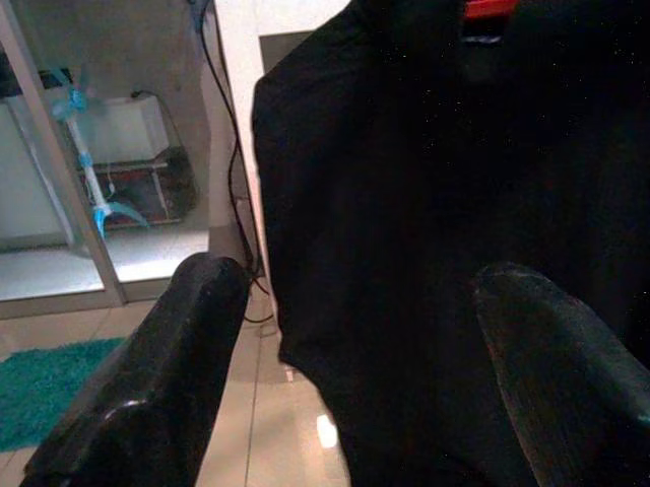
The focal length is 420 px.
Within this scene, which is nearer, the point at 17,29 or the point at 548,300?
the point at 548,300

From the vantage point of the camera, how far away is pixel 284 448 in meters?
0.847

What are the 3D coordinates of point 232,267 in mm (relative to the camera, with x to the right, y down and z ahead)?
(-21, 5, 92)

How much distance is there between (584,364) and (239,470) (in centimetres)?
89.4

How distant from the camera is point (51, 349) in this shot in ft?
3.555

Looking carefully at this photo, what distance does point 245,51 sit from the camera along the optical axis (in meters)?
0.659

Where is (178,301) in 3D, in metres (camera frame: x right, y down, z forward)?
(-0.027, 0.010, 0.074)

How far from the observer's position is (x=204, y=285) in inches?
3.14

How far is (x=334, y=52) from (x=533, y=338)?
0.185 meters

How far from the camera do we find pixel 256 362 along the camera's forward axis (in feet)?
3.317

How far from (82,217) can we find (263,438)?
2.498 feet

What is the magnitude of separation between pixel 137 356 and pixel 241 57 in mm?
688

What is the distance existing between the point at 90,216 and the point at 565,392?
4.230ft

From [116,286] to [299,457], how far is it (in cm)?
74.4

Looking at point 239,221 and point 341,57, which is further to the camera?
point 239,221

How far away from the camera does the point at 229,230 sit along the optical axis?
99.4 centimetres

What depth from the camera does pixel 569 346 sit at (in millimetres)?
68

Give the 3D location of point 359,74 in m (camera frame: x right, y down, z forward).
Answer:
(0.016, -0.089, 0.215)

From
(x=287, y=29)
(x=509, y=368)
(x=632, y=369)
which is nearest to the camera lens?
(x=632, y=369)

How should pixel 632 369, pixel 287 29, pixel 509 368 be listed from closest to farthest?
pixel 632 369 → pixel 509 368 → pixel 287 29

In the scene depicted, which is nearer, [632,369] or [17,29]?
[632,369]

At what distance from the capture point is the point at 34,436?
2.904ft

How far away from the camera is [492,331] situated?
0.094 m
